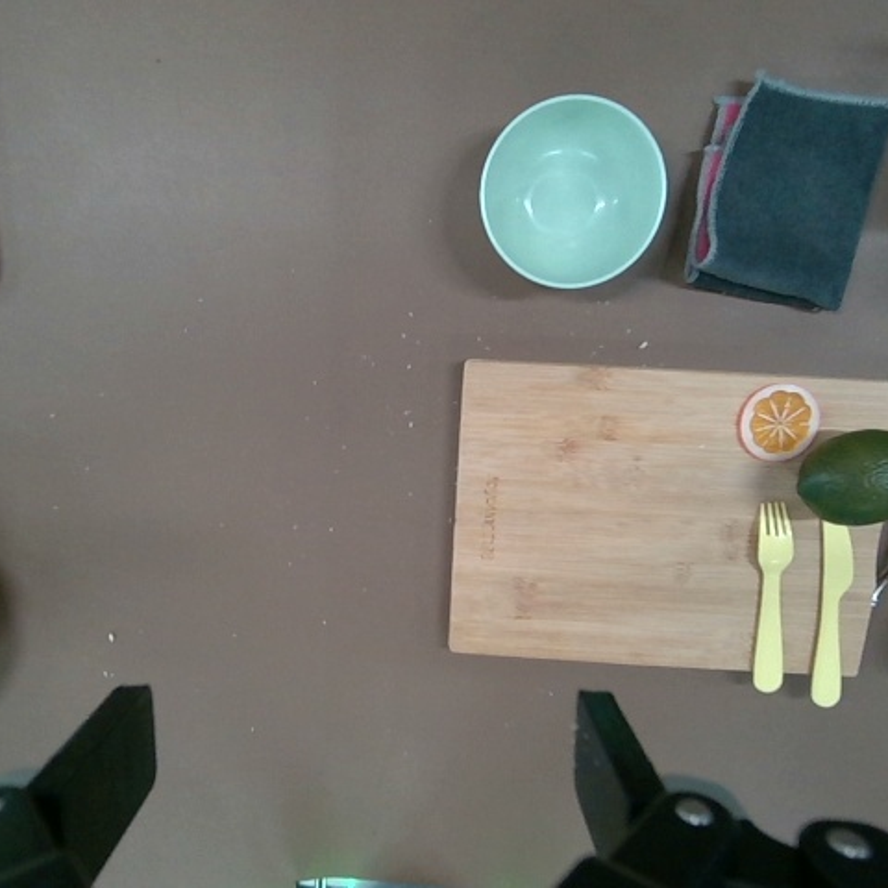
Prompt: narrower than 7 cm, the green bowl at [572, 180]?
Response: no

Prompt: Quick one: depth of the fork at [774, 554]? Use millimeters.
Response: 534 mm

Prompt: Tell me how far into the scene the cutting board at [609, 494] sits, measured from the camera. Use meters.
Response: 0.543 m

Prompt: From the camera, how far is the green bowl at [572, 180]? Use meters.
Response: 0.493 m

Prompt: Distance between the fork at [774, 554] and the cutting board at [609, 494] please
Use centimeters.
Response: 13.0 cm

